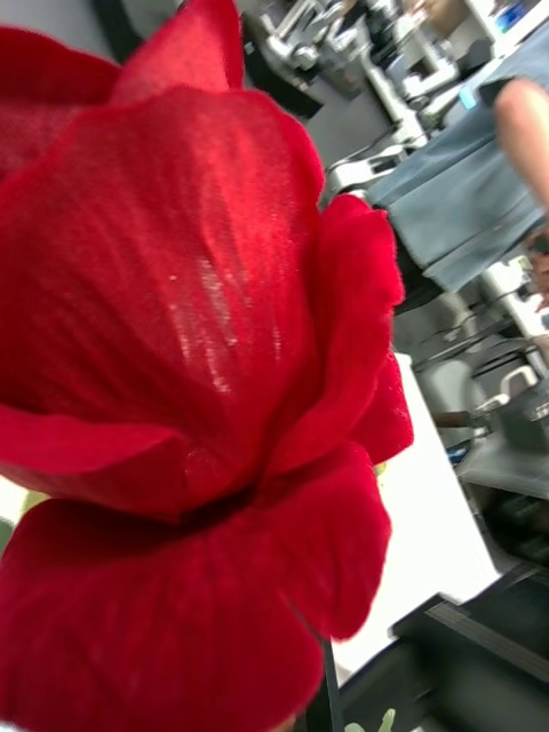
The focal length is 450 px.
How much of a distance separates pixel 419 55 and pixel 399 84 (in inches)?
128.22

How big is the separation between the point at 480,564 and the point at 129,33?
2.49 meters

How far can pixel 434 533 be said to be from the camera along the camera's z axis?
0.68m

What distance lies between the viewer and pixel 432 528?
0.68 meters

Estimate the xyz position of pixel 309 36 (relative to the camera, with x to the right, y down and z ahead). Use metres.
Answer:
(0.283, -2.510, 3.365)

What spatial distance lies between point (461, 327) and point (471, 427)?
2.72m

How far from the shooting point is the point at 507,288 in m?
2.47

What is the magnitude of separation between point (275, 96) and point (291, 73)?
215 mm

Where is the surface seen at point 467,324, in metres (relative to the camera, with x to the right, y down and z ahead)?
(1.567, -0.338, 3.594)

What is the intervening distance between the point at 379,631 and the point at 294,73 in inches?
147.95

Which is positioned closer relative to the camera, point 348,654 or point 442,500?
point 348,654

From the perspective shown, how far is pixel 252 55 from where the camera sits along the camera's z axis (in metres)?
3.12

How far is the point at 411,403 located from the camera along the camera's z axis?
2.355 ft

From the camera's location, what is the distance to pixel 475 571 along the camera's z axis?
2.081 ft

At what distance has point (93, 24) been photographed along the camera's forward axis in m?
2.15

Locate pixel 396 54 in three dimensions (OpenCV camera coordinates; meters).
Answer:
(0.468, -1.179, 1.674)

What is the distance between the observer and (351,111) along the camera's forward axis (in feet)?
14.98

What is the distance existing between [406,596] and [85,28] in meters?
2.65

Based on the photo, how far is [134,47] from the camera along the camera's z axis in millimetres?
2043
